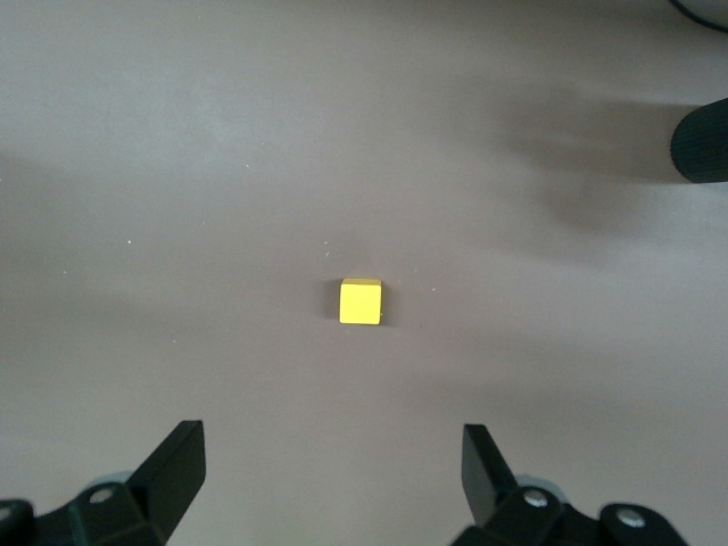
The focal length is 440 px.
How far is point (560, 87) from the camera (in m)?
0.542
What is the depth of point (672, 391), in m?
0.593
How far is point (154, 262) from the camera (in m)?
0.584
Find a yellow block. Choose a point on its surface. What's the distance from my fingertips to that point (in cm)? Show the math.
Where the fingertips would meet: at (337, 435), depth ≈ 16.4 cm
Yellow block: at (360, 307), depth ≈ 53.9 cm
Forward = object depth - fingertip depth = 53.9 - 16.4 = 37.5 cm
Right of the fingertips ≈ 0.2 cm
Down from the fingertips ≈ -2.0 cm
Total distance = √(forward² + right² + down²) = √(37.5² + 0.2² + (-2.0)²) = 37.6 cm
